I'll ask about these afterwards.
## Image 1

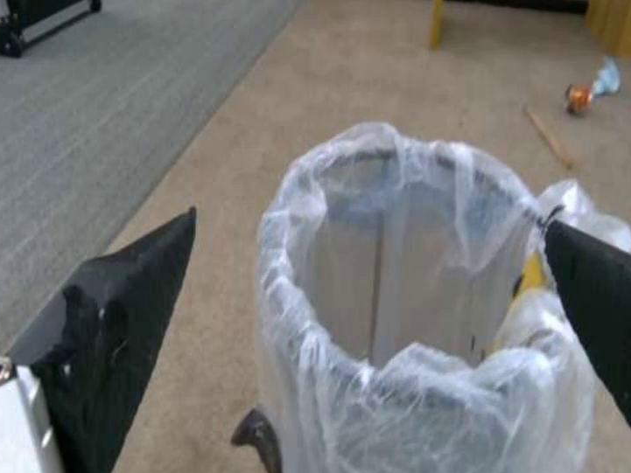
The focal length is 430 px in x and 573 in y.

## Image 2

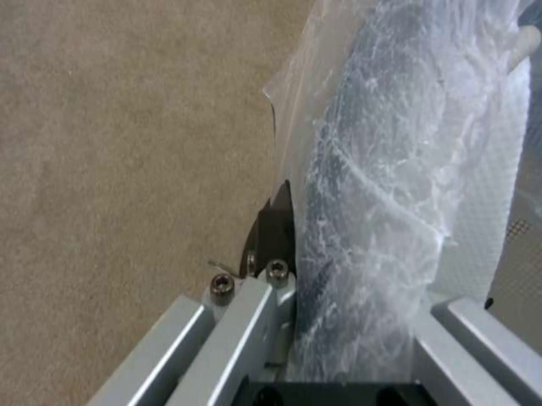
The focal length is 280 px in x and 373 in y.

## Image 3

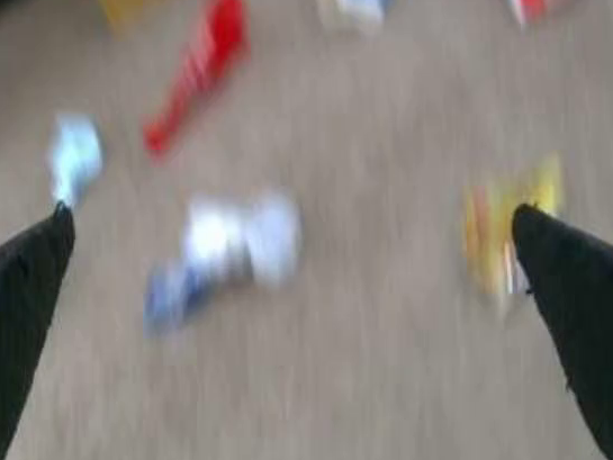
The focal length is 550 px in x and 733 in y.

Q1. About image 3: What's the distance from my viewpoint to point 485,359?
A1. The z-distance from the camera to point 485,359 is 454 mm.

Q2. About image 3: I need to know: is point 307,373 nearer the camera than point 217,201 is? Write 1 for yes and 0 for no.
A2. 1

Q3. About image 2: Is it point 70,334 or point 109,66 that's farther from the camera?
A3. For point 70,334 versus point 109,66, the deeper object is point 109,66.

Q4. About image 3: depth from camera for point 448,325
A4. The distance from the camera to point 448,325 is 480 mm.

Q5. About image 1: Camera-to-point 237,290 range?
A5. The estimated depth of point 237,290 from the camera is 680 mm.

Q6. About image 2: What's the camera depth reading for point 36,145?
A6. Along the camera's viewing axis, point 36,145 is 410 mm out.

